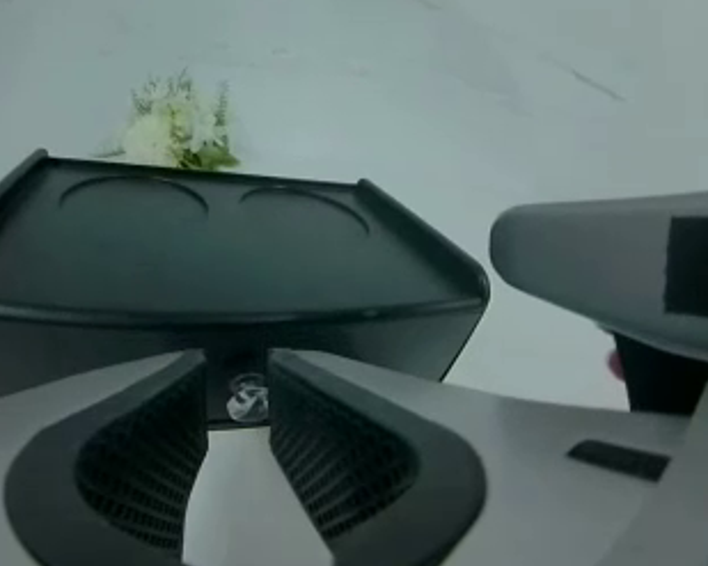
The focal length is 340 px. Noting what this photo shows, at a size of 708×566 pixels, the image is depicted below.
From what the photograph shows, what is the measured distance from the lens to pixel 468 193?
0.713 metres

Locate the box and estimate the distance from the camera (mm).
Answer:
[200,266], 135 mm

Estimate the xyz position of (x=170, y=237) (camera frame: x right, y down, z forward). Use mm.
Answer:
(-81, -18, 139)

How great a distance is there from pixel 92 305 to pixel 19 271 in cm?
3.4

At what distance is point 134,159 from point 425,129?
0.493 meters

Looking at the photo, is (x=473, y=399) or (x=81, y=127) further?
(x=81, y=127)

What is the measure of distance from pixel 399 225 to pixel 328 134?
1.260 feet

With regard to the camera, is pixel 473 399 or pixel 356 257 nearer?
pixel 473 399

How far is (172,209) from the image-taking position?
15.4cm

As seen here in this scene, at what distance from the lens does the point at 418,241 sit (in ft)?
0.657

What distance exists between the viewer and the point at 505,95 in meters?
0.616

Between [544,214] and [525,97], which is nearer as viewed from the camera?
[544,214]

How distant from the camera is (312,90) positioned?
477 mm

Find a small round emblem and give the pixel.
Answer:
(246, 399)

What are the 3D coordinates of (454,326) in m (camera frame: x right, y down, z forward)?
(0.049, 0.022, 0.179)

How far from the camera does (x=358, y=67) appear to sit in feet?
1.581

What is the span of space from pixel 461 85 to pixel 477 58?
6.0 cm

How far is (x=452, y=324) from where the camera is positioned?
0.177 m

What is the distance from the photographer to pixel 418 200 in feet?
2.213
